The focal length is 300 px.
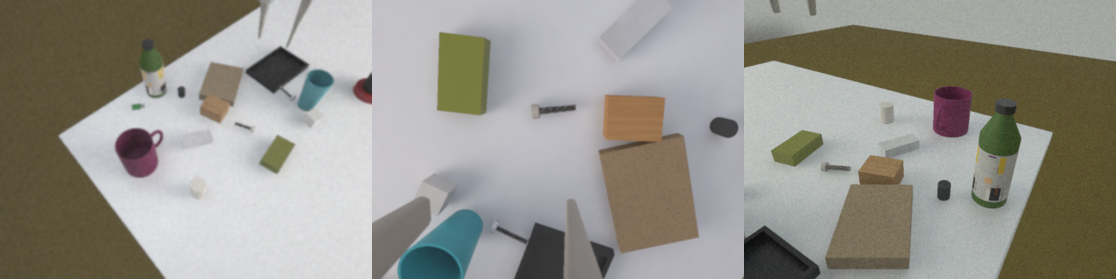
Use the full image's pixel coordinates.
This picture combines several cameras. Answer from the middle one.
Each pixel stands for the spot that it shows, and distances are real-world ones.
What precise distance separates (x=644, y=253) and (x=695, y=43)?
0.961 feet

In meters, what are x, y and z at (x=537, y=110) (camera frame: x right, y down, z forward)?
(-0.025, -0.035, 0.376)

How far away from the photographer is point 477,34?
0.381 meters

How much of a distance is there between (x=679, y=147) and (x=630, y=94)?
0.300 ft

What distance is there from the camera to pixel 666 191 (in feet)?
1.253

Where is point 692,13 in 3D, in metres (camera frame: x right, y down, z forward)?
(0.165, -0.153, 0.366)

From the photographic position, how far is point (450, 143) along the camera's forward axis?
408mm

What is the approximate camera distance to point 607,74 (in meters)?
0.383

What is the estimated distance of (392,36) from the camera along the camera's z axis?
386 mm

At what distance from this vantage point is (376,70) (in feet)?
1.296

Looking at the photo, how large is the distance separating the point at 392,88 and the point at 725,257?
50.9 centimetres

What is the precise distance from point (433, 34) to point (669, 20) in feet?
0.954

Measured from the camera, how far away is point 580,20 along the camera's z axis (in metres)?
0.373

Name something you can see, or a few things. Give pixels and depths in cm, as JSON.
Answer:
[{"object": "cap", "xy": [724, 126], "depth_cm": 36.1}, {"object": "cup", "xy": [437, 265], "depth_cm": 37.2}, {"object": "bolt", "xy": [549, 110], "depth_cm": 38.2}, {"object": "block", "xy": [634, 118], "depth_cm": 35.4}, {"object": "box", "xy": [649, 192], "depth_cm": 38.3}]

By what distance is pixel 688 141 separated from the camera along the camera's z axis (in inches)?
15.52
